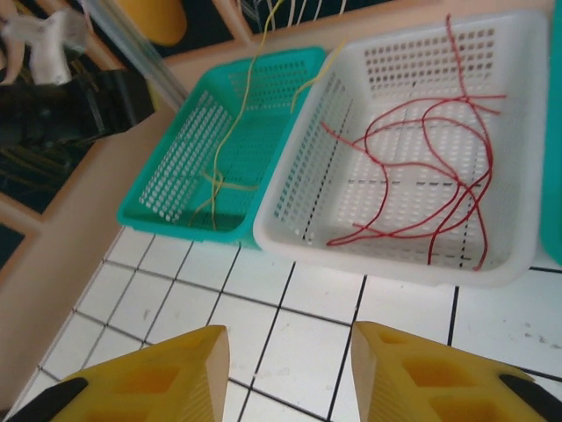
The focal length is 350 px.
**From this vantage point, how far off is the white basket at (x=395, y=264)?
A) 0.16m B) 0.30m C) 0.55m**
B)

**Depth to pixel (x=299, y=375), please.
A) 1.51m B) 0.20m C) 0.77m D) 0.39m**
D)

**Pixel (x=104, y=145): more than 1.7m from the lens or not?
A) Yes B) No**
B)

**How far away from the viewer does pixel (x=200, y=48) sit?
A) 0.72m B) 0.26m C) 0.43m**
A)

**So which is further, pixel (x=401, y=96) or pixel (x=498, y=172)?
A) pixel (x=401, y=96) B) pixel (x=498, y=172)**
A)

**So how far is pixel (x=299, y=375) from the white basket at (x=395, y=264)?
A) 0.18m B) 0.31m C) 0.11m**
A)

